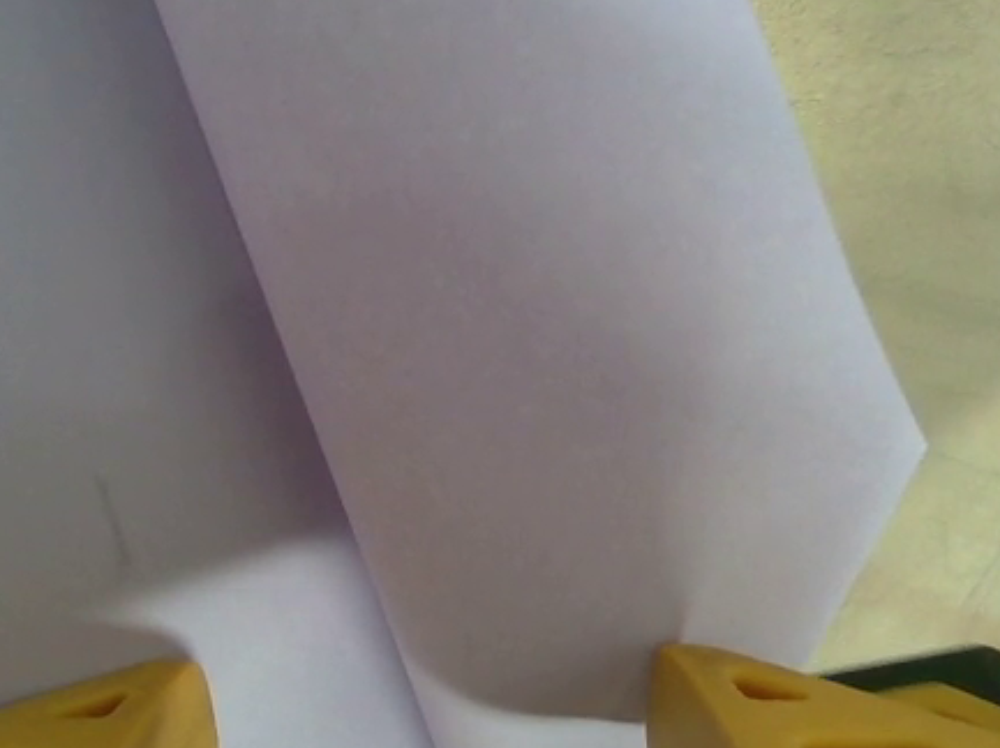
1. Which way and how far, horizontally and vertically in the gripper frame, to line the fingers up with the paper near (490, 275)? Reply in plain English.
The alignment correction needed for the paper near (490, 275) in the tool frame is 0.7 centimetres right and 4.1 centimetres up.
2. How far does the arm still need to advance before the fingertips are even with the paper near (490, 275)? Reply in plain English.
Along the gripper's pointing direction, the paper near (490, 275) lies ahead of the fingertips by 1.3 centimetres.
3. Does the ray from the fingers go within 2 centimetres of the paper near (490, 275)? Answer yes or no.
no
